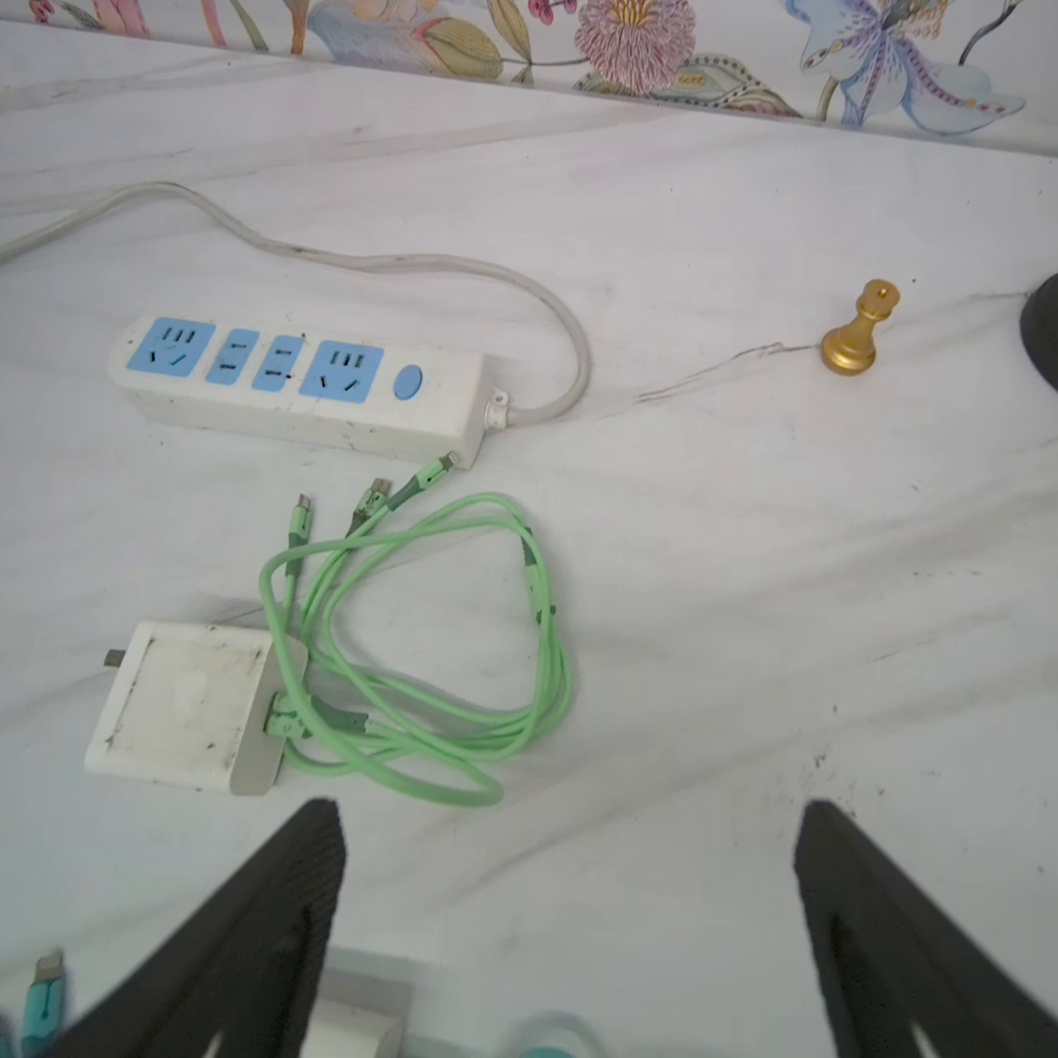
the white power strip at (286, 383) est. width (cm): 5.5
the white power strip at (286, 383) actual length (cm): 20.3
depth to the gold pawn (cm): 32.7
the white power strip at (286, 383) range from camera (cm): 29.6
